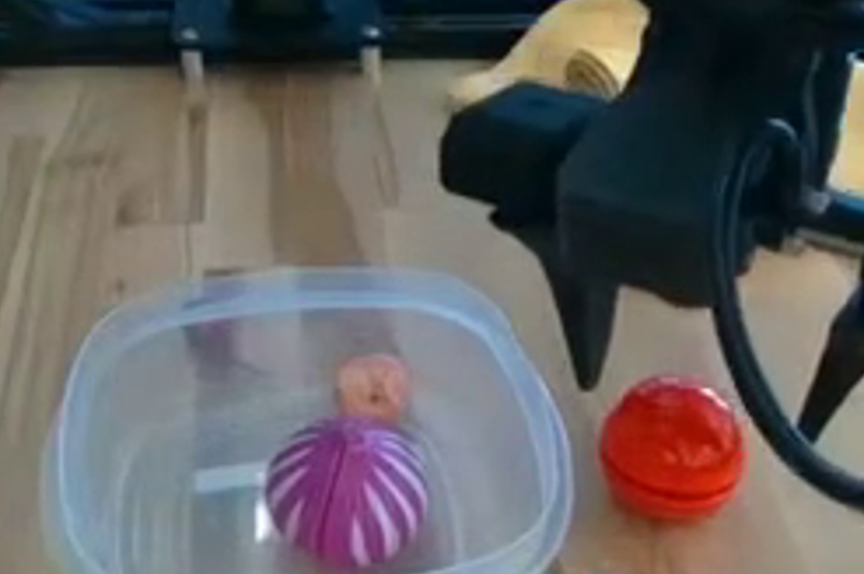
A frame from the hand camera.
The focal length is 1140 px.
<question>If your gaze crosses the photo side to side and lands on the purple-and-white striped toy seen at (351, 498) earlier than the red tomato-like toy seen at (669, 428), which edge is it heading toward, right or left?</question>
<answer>right</answer>
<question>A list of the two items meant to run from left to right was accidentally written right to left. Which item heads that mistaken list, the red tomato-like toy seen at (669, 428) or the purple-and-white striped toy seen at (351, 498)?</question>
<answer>the red tomato-like toy</answer>
